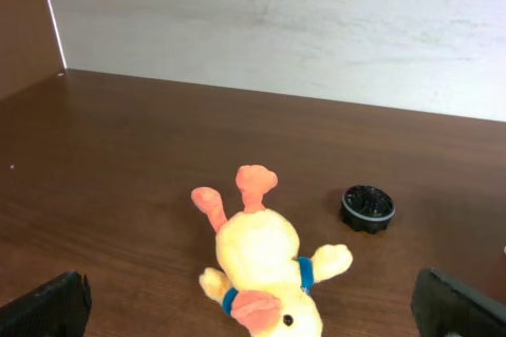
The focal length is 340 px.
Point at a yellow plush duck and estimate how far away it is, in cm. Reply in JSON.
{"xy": [260, 291], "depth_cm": 22.7}
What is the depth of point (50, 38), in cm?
65.8
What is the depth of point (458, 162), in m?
0.459
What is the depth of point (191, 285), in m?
0.289
